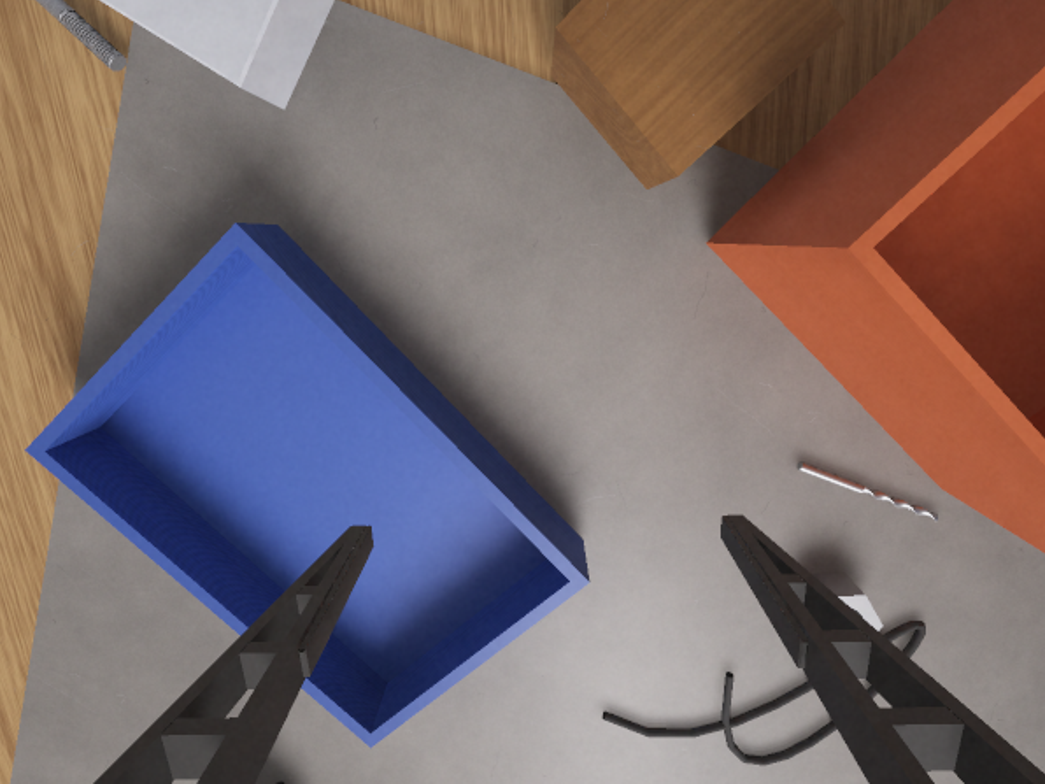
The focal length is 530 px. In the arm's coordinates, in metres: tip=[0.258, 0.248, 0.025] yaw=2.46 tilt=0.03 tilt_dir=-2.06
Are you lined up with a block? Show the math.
Block: at (688, 46)
Spot straight below the gripper: (541, 415)
Offset right in the image: about 0.039 m
Offset up in the image: about 0.106 m
Image right, in the arm's axes = (cos(yaw), sin(yaw)) = (cos(2.46), sin(2.46)) = (-0.777, 0.630)
Image up, in the arm's axes = (-sin(yaw), cos(yaw)) = (-0.630, -0.777)
Move = offset right * image right + offset up * image up = 0.039 * (-0.777, 0.630) + 0.106 * (-0.630, -0.777) = (-0.097, -0.058) m
New position = tip + move = (0.258, 0.248) + (-0.097, -0.058) = (0.161, 0.190) m
Distance to move = sqrt((-0.097)^2 + (-0.058)^2) = 0.113 m
Lined up (within 0.02 m)? 0.113 >= 0.02, so no
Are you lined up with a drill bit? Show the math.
Drill bit: at (863, 490)
Spot straight below the gripper: (541, 415)
Offset right in the image: about 0.116 m
Offset up in the image: about -0.032 m
Image right, in the arm's axes = (cos(yaw), sin(yaw)) = (cos(2.46), sin(2.46)) = (-0.777, 0.630)
Image up, in the arm's axes = (-sin(yaw), cos(yaw)) = (-0.630, -0.777)
Move = offset right * image right + offset up * image up = 0.116 * (-0.777, 0.630) + (-0.032) * (-0.630, -0.777) = (-0.070, 0.098) m
New position = tip + move = (0.258, 0.248) + (-0.070, 0.098) = (0.188, 0.346) m
Distance to move = sqrt((-0.070)^2 + 0.098^2) = 0.120 m
Lined up (within 0.02 m)? 0.120 >= 0.02, so no
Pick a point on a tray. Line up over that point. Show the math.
Tray: at (304, 458)
Spot straight below the gripper: (541, 415)
Offset right in the image: about -0.089 m
Offset up in the image: about -0.013 m
Image right, in the arm's axes = (cos(yaw), sin(yaw)) = (cos(2.46), sin(2.46)) = (-0.777, 0.630)
Image up, in the arm's axes = (-sin(yaw), cos(yaw)) = (-0.630, -0.777)
Move = offset right * image right + offset up * image up = -0.089 * (-0.777, 0.630) + (-0.013) * (-0.630, -0.777) = (0.077, -0.046) m
New position = tip + move = (0.258, 0.248) + (0.077, -0.046) = (0.335, 0.202) m
Distance to move = sqrt(0.077^2 + (-0.046)^2) = 0.090 m
Already lined up (within 0.02 m)? 0.090 >= 0.02, so no
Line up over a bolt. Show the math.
Bolt: at (63, 11)
Spot straight below the gripper: (541, 415)
Offset right in the image: about -0.140 m
Offset up in the image: about 0.136 m
Image right, in the arm's axes = (cos(yaw), sin(yaw)) = (cos(2.46), sin(2.46)) = (-0.777, 0.630)
Image up, in the arm's axes = (-sin(yaw), cos(yaw)) = (-0.630, -0.777)
Move = offset right * image right + offset up * image up = -0.140 * (-0.777, 0.630) + 0.136 * (-0.630, -0.777) = (0.023, -0.194) m
New position = tip + move = (0.258, 0.248) + (0.023, -0.194) = (0.281, 0.054) m
Distance to move = sqrt(0.023^2 + (-0.194)^2) = 0.195 m
Already lined up (within 0.02 m)? 0.195 >= 0.02, so no
